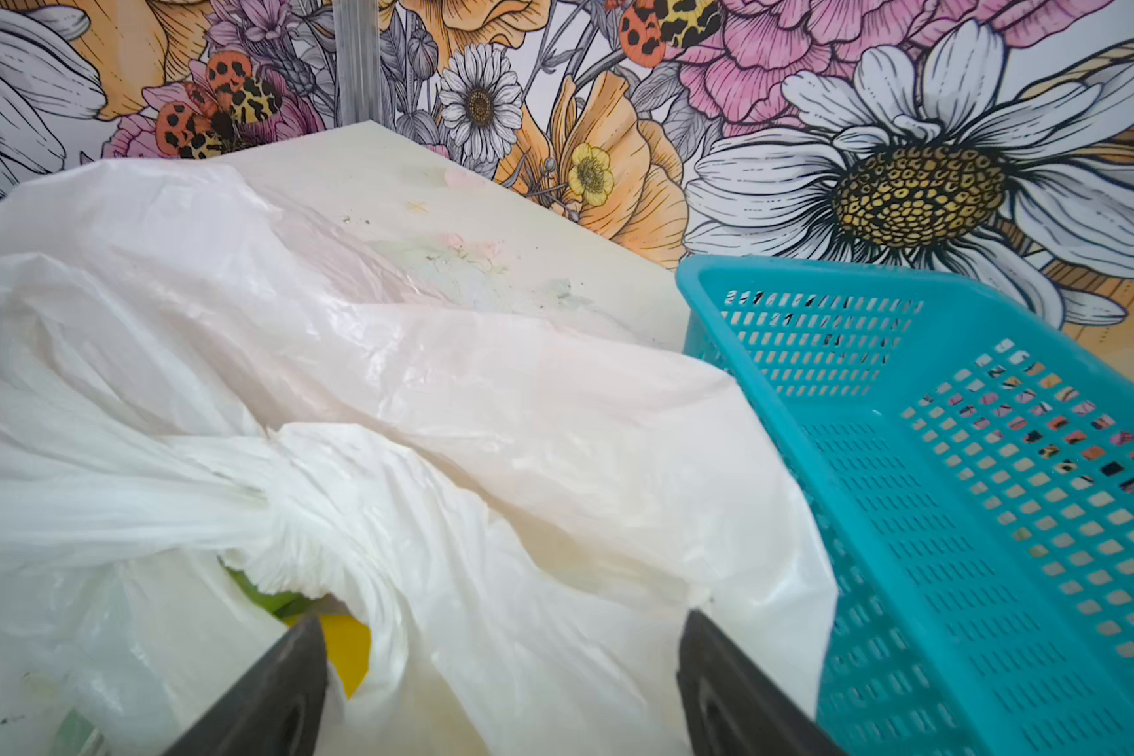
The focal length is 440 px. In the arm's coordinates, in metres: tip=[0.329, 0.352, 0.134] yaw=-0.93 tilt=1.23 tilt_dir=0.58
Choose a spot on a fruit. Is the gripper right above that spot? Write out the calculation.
Fruit: at (342, 640)
Spot straight below the gripper: (454, 735)
Gap right in the image ~ -0.041 m
Gap up in the image ~ 0.015 m
Image right, in the arm's axes = (cos(yaw), sin(yaw)) = (cos(-0.93), sin(-0.93)) = (0.598, -0.802)
Image up, in the arm's axes = (-sin(yaw), cos(yaw)) = (0.802, 0.598)
Move = gap right * image right + gap up * image up = -0.041 * (0.598, -0.802) + 0.015 * (0.802, 0.598) = (-0.012, 0.042) m
New position = tip + move = (0.329, 0.352) + (-0.012, 0.042) = (0.317, 0.394) m
Length of the move = sqrt((-0.012)**2 + 0.042**2) = 0.044 m
Lined up (within 0.02 m)? 0.044 >= 0.02, so no
